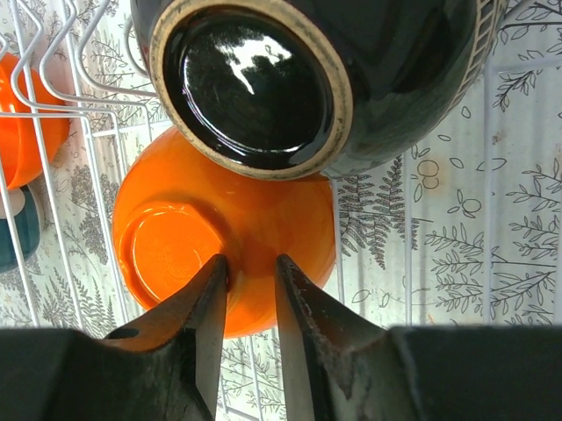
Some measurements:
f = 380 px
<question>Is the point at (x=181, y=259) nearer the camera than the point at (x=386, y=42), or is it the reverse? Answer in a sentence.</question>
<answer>The point at (x=386, y=42) sits closer.</answer>
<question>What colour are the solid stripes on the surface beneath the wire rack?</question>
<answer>No stripes; it has a leafy plant pattern.</answer>
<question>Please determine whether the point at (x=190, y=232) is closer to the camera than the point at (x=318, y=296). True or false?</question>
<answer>False.</answer>
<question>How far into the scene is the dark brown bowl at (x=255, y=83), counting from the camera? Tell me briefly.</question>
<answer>Approximately 94 mm.</answer>
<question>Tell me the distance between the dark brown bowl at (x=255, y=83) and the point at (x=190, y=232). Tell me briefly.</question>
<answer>72 mm</answer>
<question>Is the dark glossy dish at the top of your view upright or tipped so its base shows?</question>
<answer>It is tipped so that its round base shows.</answer>
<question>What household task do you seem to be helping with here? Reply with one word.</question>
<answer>Dishes</answer>
